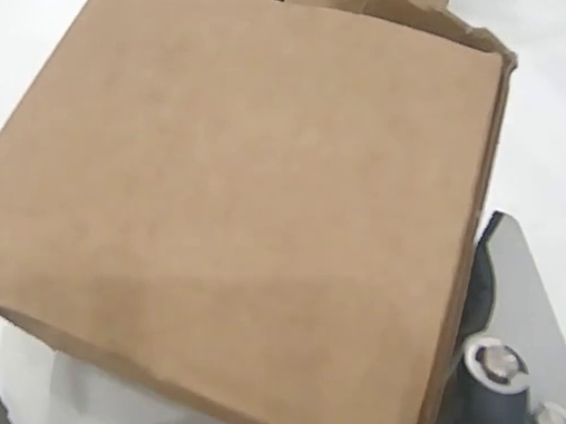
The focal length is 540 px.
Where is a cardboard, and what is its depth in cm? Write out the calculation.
Position in the image: (227, 197)
Edge pixels: (41, 72), (470, 251)
Size in pixels = √((470 − 41)² + (251 − 72)²) = 465 px
Actual size ≈ 8.5 cm
Distance = focal length × actual size / size in pixels = 540 × 8.5 / 465 = 9.9 cm
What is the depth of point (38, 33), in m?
0.213
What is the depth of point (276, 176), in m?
0.093
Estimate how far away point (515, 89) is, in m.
0.199
